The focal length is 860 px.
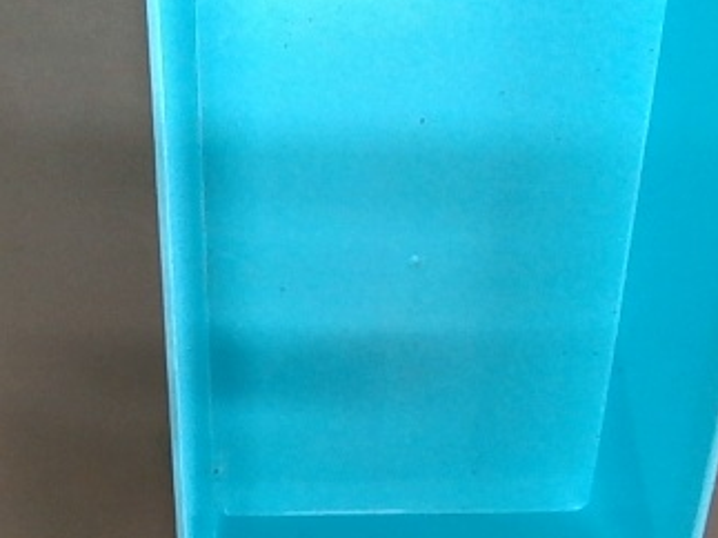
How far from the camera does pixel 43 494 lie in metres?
0.467

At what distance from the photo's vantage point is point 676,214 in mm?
427

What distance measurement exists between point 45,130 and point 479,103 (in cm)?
21.2

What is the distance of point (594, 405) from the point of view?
1.609ft

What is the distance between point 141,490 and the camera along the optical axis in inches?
18.64

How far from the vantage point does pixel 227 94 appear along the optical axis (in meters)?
0.425

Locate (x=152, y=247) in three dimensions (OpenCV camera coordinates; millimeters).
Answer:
(-107, -11, 439)

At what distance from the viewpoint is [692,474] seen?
40.6 cm

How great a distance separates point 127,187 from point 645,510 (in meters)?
0.309

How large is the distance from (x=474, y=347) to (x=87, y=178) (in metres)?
0.221

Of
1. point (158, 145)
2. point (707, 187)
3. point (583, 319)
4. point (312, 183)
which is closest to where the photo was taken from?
point (158, 145)

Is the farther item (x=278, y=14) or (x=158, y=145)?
(x=278, y=14)

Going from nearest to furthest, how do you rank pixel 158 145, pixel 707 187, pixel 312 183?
pixel 158 145 < pixel 707 187 < pixel 312 183

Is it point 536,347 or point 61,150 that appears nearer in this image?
point 61,150

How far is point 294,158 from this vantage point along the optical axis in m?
0.437

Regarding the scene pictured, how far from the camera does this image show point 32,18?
0.405 m

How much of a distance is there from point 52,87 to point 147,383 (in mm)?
160

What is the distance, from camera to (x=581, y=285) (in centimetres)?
47.1

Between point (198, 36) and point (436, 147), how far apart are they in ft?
0.417

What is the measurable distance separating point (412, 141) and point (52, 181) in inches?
7.10

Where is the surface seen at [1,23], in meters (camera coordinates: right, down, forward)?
(-0.169, -0.116, 0.404)

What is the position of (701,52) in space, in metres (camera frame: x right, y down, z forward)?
(0.148, -0.093, 0.412)

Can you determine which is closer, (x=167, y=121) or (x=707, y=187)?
(x=167, y=121)
